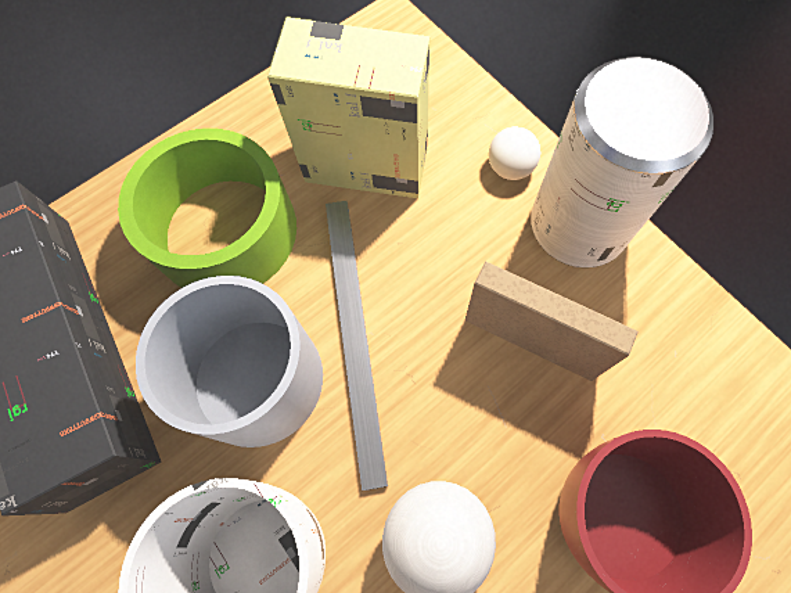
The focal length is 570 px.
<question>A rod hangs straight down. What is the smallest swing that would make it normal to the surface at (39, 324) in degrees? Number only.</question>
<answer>0</answer>
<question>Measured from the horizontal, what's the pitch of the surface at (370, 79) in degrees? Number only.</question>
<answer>0</answer>
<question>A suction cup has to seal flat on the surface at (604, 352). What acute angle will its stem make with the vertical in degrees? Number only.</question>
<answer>89</answer>
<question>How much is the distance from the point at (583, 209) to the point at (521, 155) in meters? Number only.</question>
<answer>0.076</answer>
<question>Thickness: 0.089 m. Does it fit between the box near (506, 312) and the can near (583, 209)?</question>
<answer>no</answer>
